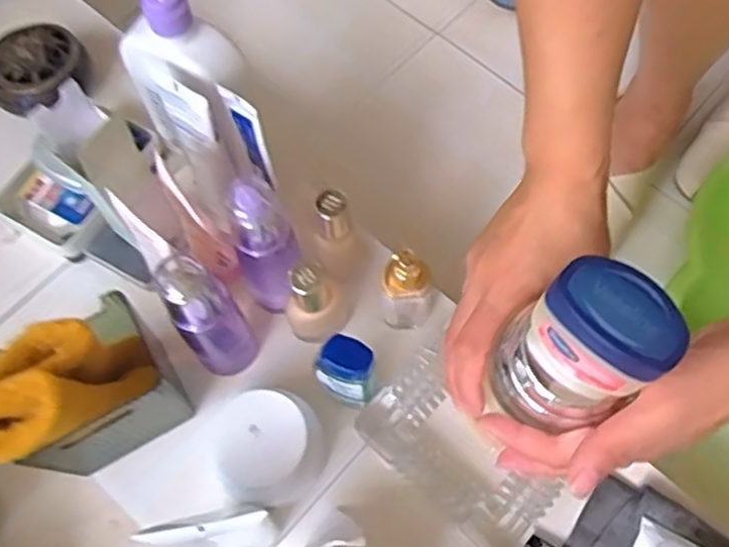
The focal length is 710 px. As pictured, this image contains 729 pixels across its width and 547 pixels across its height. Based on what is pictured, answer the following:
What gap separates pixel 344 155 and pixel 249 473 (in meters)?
0.353

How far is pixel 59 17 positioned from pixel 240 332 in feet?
1.304

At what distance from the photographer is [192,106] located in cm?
49.2

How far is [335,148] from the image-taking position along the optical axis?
729mm

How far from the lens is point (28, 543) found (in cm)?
63.1

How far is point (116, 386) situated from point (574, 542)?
1.129 feet

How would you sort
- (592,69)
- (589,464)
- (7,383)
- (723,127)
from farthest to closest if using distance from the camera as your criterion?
(723,127) → (7,383) → (592,69) → (589,464)

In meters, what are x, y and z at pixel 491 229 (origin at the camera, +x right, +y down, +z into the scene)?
(0.072, -0.025, 0.401)

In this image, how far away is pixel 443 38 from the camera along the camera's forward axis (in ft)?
2.692

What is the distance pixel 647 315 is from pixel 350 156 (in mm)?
501

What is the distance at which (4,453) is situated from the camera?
16.35 inches

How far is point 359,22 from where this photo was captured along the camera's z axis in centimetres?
82.5

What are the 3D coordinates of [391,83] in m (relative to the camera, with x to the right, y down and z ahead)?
(0.030, -0.210, 0.789)

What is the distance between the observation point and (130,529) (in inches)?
24.76

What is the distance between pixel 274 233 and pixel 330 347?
0.288 feet

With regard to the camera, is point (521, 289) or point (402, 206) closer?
point (521, 289)

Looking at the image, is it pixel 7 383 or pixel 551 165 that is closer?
pixel 551 165

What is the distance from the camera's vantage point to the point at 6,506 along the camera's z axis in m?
0.619

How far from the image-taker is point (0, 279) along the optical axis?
606mm

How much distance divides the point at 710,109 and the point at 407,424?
50.0cm

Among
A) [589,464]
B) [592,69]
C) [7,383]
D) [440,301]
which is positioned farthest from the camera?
[440,301]

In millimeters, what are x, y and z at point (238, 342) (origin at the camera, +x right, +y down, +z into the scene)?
(-96, 53, 552)
